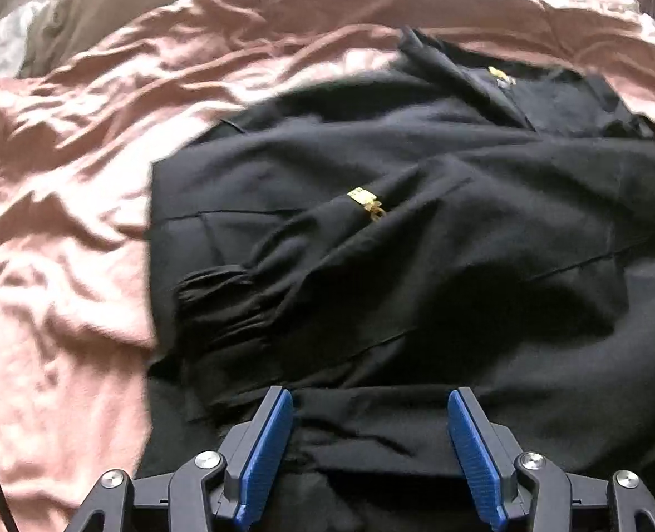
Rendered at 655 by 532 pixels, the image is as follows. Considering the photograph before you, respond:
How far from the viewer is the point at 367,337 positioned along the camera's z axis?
12.4 cm

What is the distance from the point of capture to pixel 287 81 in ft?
0.960

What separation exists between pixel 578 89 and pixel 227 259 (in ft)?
1.148

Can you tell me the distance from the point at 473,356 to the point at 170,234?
149 mm

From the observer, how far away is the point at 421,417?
0.352ft

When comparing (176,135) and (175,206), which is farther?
(176,135)

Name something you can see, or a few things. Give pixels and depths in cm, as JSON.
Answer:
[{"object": "black garment", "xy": [476, 230], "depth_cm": 13.4}]

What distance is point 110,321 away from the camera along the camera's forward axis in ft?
0.515

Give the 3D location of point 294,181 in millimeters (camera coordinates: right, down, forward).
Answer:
(-18, -43, 171)

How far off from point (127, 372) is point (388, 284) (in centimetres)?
13.5

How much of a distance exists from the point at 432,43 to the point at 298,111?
152 millimetres

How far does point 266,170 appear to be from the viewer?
176 mm

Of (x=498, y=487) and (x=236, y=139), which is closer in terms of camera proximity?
(x=498, y=487)

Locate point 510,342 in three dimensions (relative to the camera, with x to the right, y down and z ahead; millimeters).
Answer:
(73, 30, 121)

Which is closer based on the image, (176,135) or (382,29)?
(176,135)

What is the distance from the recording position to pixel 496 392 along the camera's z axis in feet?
0.362

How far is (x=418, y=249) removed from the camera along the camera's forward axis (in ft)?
0.439

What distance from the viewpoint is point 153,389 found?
5.13 inches
